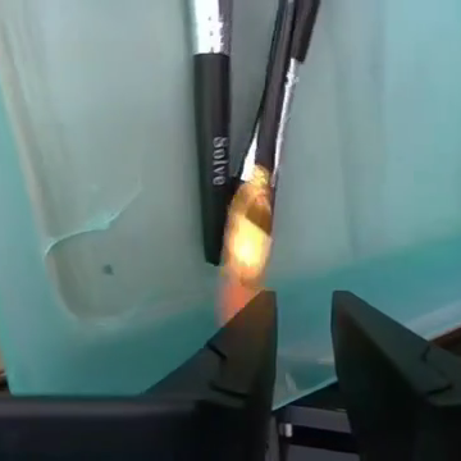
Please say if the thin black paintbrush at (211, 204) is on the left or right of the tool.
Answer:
Left
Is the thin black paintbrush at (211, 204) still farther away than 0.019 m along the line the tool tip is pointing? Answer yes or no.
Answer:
Yes
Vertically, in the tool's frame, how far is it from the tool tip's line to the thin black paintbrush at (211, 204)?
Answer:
Up: 0.016 m
